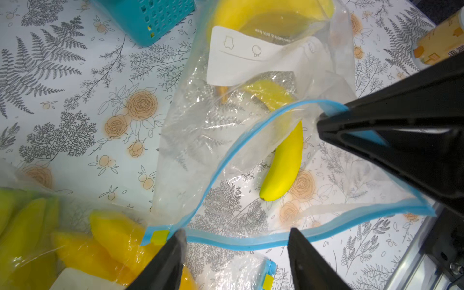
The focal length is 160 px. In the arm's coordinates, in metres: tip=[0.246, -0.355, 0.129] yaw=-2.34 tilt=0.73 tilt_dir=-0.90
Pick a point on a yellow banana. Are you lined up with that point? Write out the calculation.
Yellow banana: at (286, 167)
Going straight down, the gripper lands at: (224, 211)
Error right in the picture ≈ 0.072 m
Error up in the picture ≈ 0.049 m
Picture right, in the arm's axes = (cos(yaw), sin(yaw)) = (cos(-2.34), sin(-2.34)) = (-0.696, -0.718)
Picture up, in the arm's axes = (-sin(yaw), cos(yaw)) = (0.718, -0.696)
Move = error right × picture right + error up × picture up = 0.072 × (-0.696, -0.718) + 0.049 × (0.718, -0.696) = (-0.015, -0.086) m
Target = tip + move = (0.246, -0.355) + (-0.015, -0.086) = (0.231, -0.441) m
Length of the move = √((-0.015)² + (-0.086)²) = 0.087 m
Lined up (within 0.02 m)? 0.087 ≥ 0.02, so no
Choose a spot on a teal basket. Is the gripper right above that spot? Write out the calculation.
Teal basket: at (145, 18)
Going straight down, the gripper lands at: (224, 211)
Error right in the picture ≈ -0.100 m
Error up in the picture ≈ 0.212 m
Picture right, in the arm's axes = (cos(yaw), sin(yaw)) = (cos(-2.34), sin(-2.34)) = (-0.696, -0.718)
Picture up, in the arm's axes = (-sin(yaw), cos(yaw)) = (0.718, -0.696)
Move = error right × picture right + error up × picture up = -0.100 × (-0.696, -0.718) + 0.212 × (0.718, -0.696) = (0.222, -0.076) m
Target = tip + move = (0.246, -0.355) + (0.222, -0.076) = (0.468, -0.431) m
Length of the move = √(0.222² + (-0.076)²) = 0.235 m
Lined up (within 0.02 m)? 0.235 ≥ 0.02, so no
